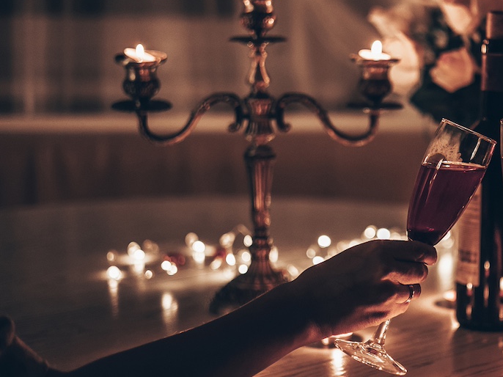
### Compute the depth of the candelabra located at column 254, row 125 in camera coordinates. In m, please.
About 1.26 m.

